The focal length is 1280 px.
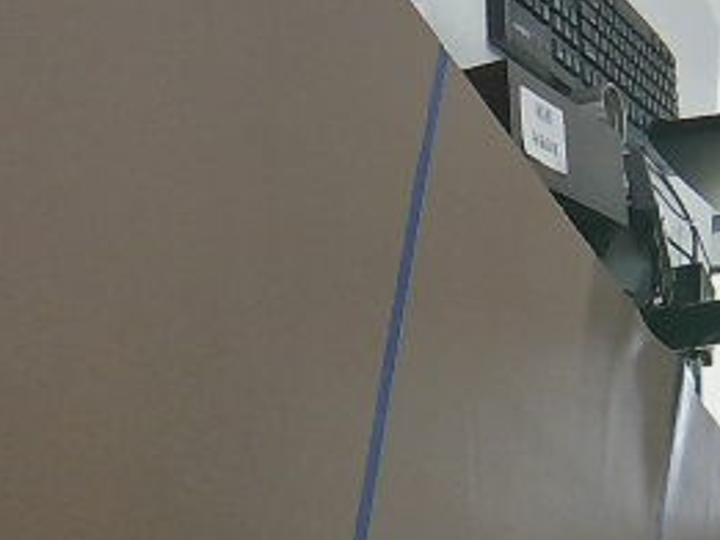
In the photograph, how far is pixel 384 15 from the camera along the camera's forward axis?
683mm

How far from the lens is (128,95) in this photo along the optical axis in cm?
49.5

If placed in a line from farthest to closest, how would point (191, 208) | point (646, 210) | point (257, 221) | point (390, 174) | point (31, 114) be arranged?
point (646, 210)
point (390, 174)
point (257, 221)
point (191, 208)
point (31, 114)

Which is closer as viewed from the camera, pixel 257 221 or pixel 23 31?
pixel 23 31

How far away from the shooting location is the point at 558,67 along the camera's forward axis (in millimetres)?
1148

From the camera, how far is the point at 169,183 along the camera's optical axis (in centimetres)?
50.9

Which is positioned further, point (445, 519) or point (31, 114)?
point (445, 519)

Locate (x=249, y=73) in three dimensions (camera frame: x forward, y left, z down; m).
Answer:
(0.570, 0.049, -0.086)

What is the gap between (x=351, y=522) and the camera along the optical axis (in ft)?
1.94

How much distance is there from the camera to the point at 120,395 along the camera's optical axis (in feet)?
1.53

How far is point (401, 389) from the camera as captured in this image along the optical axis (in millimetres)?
648

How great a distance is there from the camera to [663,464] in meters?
0.98

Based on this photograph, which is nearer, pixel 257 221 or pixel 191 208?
pixel 191 208

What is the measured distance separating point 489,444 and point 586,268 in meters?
0.21

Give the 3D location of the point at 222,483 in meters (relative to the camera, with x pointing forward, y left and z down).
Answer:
(0.511, 0.056, 0.086)

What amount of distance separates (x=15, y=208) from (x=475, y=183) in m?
0.37

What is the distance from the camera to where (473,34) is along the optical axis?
1035mm

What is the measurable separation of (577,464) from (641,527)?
120mm

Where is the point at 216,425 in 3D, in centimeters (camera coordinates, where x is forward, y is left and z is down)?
(51.3, 5.8, 6.3)

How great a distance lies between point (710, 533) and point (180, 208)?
2.266 ft

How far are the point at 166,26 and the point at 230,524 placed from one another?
0.20 metres

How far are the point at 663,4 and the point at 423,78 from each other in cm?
92.6

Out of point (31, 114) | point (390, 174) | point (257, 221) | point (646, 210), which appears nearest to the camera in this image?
point (31, 114)
